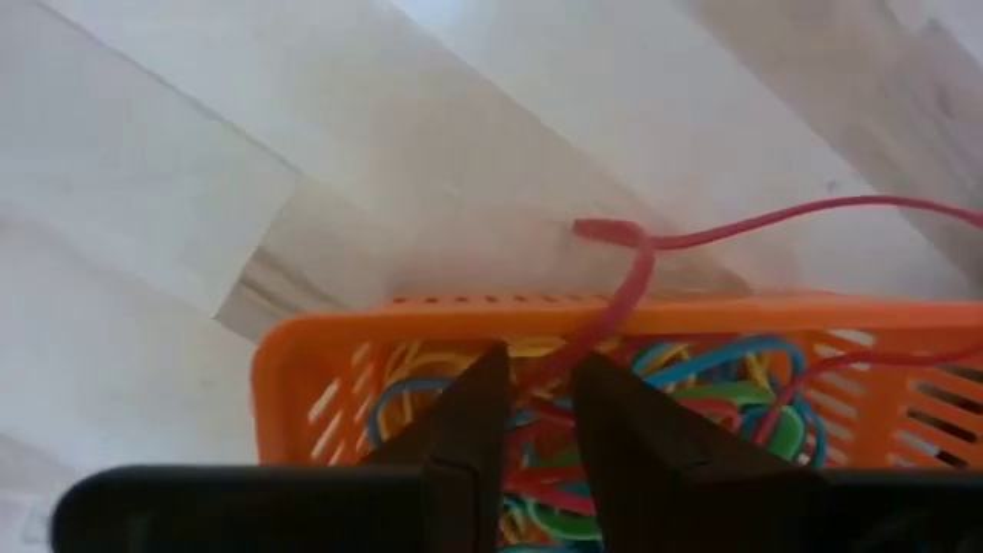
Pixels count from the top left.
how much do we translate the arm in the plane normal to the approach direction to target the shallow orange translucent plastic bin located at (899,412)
right by 4 inches and down by 1 inch
